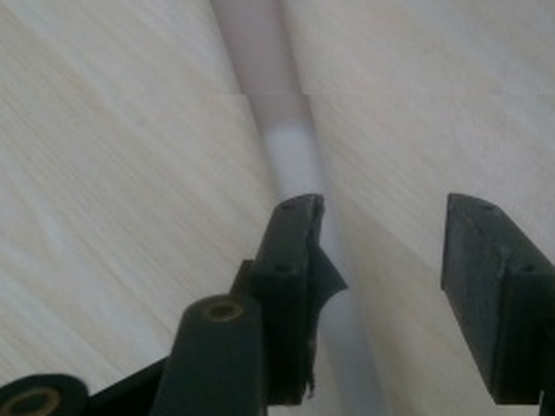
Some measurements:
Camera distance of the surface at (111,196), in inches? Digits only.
6.4

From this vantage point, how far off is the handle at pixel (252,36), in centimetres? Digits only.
15.2

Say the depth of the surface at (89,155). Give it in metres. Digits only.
0.165

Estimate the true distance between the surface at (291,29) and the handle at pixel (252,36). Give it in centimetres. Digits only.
1.3

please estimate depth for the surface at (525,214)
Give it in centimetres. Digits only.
13.7

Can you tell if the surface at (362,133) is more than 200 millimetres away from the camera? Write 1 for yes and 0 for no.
0

